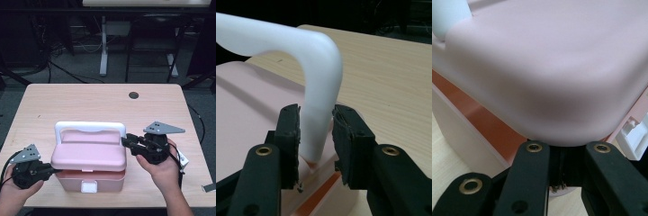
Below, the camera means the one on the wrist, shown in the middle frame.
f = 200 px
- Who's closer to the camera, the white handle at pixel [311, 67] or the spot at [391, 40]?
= white handle at pixel [311, 67]
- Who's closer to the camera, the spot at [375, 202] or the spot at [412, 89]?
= spot at [375, 202]
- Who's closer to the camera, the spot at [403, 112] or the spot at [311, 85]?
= spot at [311, 85]
